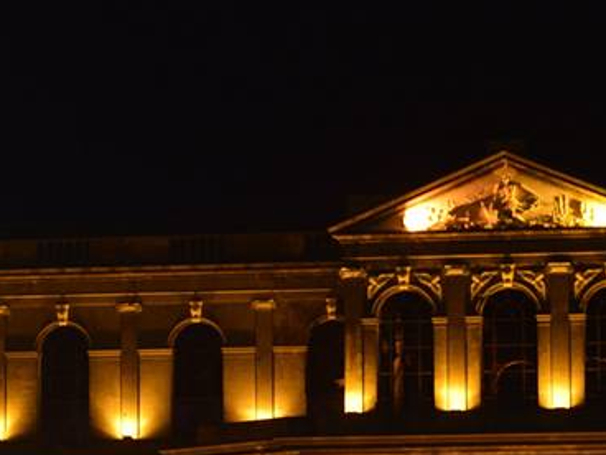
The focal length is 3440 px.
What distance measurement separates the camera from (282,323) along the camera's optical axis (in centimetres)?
7772

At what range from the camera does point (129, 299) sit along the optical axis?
3098 inches

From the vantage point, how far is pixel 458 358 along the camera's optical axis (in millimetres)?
73449

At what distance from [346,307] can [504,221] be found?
386 centimetres

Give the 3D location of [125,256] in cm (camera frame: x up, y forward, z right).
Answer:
(-66, 7865, -405)

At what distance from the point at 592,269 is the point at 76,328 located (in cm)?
1277

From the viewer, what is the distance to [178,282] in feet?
257

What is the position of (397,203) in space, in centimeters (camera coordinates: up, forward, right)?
(51, 7353, 202)

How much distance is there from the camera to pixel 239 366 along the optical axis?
77.7 m

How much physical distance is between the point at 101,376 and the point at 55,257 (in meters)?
2.97

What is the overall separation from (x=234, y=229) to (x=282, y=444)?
868 centimetres

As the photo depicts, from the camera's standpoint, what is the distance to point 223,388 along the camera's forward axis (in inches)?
3070

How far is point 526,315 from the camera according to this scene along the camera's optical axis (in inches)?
2911

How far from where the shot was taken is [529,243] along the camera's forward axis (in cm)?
7343

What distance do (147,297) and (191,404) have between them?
266cm

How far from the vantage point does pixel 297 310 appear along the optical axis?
7761 cm

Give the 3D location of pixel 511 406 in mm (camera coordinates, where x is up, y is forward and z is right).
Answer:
(-3763, 72373, 4388)

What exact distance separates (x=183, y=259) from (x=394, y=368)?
22.4 feet
